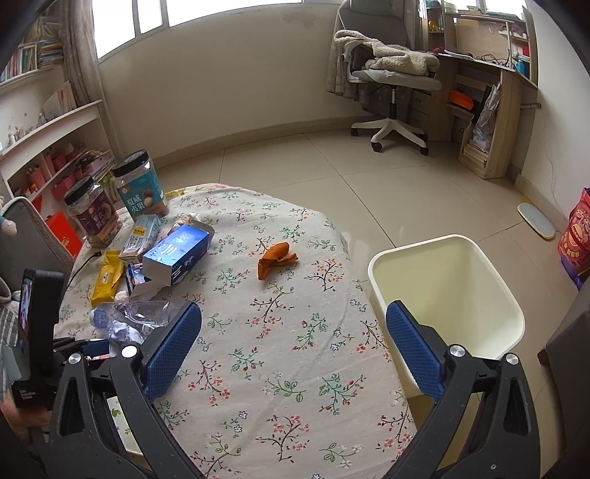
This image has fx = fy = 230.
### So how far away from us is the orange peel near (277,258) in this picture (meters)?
Approximately 0.320 meters.

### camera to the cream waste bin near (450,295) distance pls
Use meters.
Roughly 0.369 meters.

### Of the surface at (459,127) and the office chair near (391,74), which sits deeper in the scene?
The surface at (459,127), it's more distant.

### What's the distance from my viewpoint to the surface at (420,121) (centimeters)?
136.7 centimeters, roughly.

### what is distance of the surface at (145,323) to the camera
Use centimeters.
The camera is 22.9 centimeters from the surface at (145,323).

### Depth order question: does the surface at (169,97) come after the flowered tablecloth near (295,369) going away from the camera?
Yep

